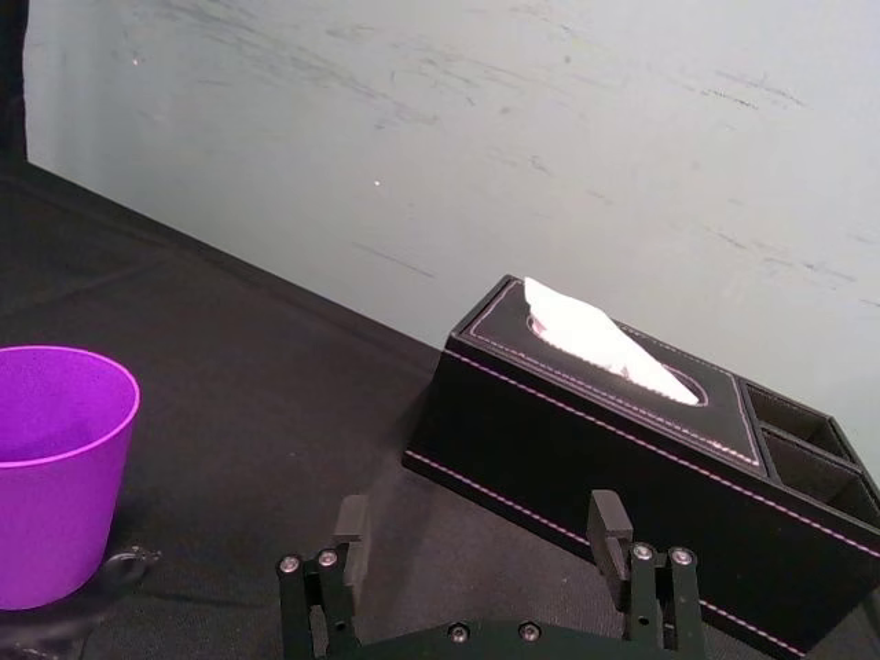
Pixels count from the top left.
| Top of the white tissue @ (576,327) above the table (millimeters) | 113 |
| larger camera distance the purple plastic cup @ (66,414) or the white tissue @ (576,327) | white tissue |
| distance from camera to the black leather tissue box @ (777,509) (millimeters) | 257 |
